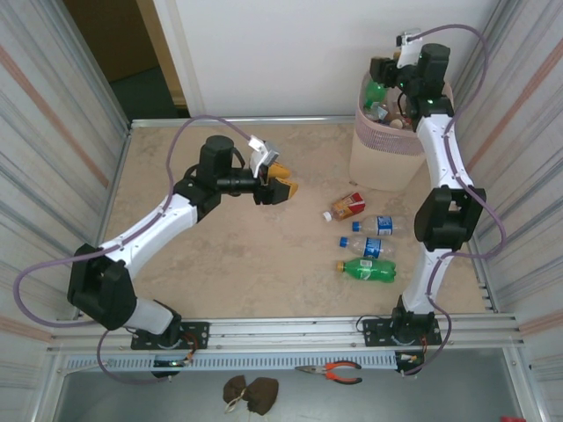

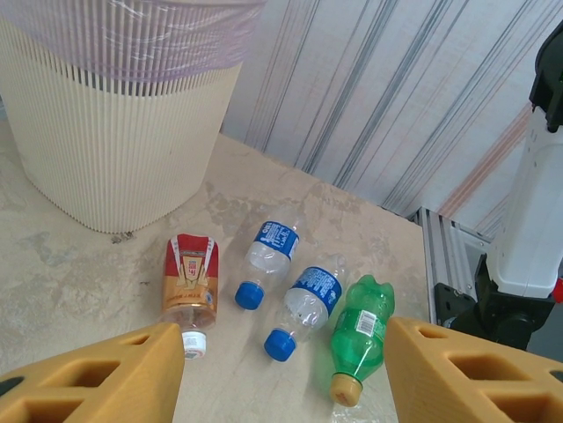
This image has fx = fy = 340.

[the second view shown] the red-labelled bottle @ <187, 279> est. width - 0.056 m
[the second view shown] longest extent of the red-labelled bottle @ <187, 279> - 0.129 m
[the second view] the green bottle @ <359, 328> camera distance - 0.377 m
